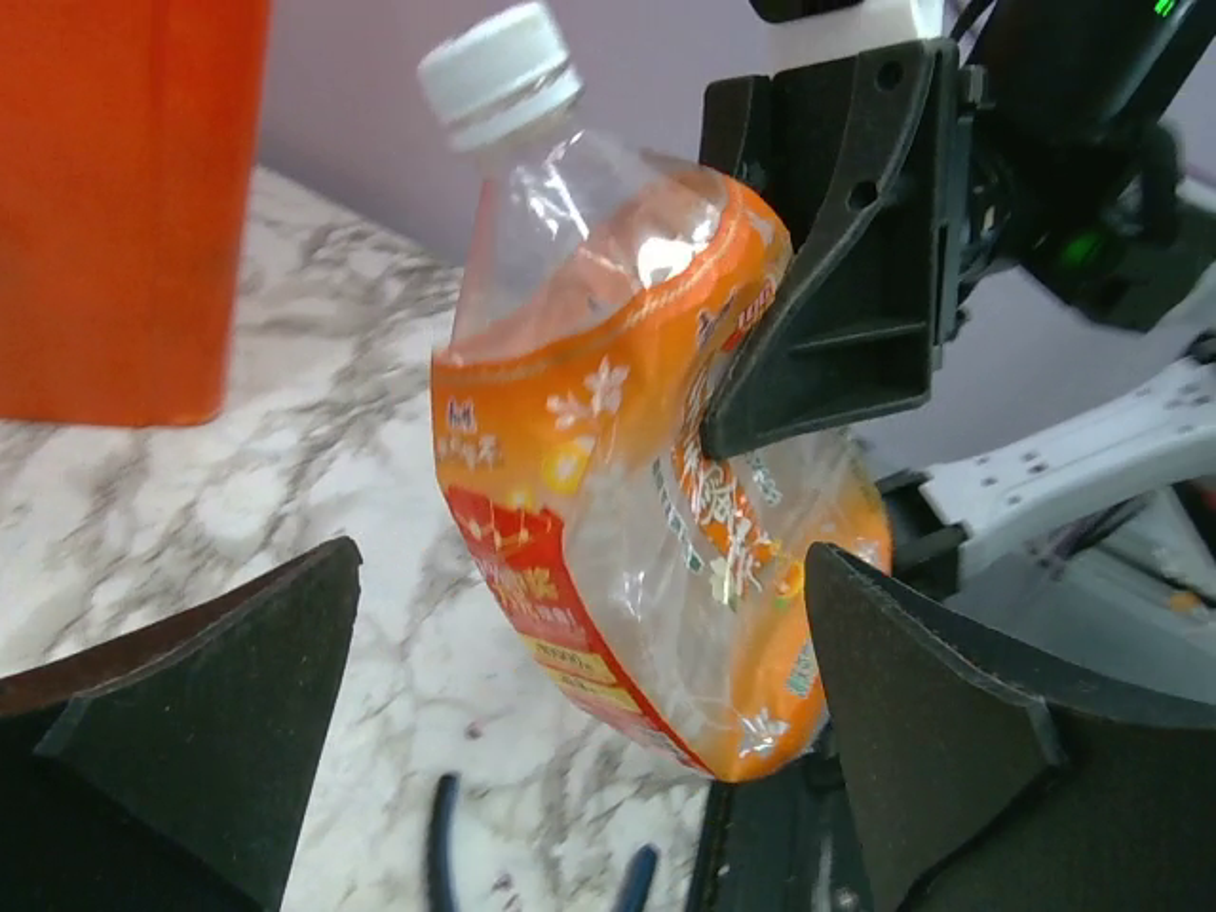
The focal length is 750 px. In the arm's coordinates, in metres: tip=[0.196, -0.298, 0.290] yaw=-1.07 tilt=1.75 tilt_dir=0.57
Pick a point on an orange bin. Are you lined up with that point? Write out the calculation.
Orange bin: pixel (128, 95)
Where the gripper would land, going straight down: below the image
Offset right in the image ≈ -0.210 m
Offset up in the image ≈ 0.261 m
Image right, in the arm's axes = (cos(yaw), sin(yaw)) = (cos(-1.07), sin(-1.07)) = (0.480, -0.877)
Image up, in the arm's axes = (-sin(yaw), cos(yaw)) = (0.877, 0.480)
Move = offset right × image right + offset up × image up = -0.210 × (0.480, -0.877) + 0.261 × (0.877, 0.480) = (0.128, 0.309) m
New position = tip + move = (0.196, -0.298) + (0.128, 0.309) = (0.324, 0.011) m
Distance to move = √(0.128² + 0.309²) = 0.334 m
Lined up (within 0.02 m)? 0.334 ≥ 0.02, so no
